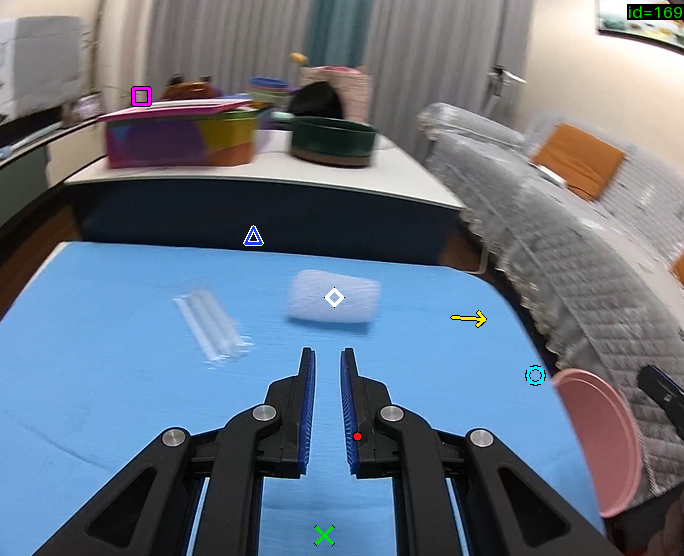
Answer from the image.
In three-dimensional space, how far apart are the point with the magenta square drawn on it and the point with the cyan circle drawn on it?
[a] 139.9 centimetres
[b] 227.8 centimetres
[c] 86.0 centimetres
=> b
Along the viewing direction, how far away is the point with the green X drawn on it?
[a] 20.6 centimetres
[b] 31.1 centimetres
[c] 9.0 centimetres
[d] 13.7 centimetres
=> d
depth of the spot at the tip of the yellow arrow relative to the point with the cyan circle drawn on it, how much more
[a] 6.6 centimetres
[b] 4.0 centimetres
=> a
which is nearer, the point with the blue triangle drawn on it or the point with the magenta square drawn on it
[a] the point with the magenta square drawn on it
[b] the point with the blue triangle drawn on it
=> b
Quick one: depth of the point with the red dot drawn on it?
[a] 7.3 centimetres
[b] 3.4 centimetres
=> a
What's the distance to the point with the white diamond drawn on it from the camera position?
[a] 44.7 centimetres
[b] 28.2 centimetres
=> b
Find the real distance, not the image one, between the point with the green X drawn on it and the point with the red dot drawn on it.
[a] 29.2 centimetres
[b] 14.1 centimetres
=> b
